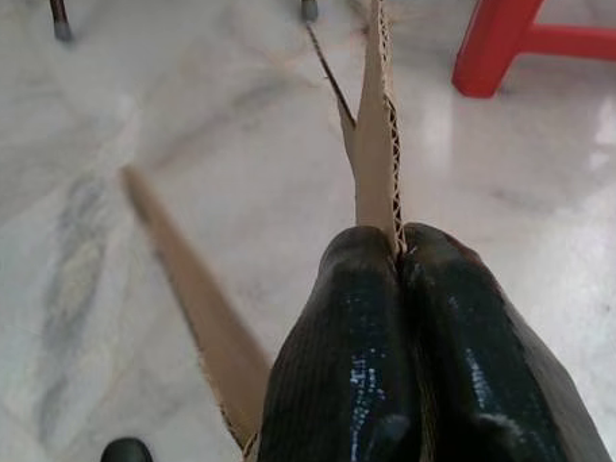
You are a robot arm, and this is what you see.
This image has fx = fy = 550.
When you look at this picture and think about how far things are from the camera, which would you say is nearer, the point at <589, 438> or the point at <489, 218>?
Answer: The point at <589, 438>
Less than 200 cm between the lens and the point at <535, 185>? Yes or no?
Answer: Yes
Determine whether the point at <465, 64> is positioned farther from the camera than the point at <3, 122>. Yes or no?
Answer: No
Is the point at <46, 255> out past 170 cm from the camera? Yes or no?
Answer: No
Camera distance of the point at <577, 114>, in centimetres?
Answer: 79.6 cm
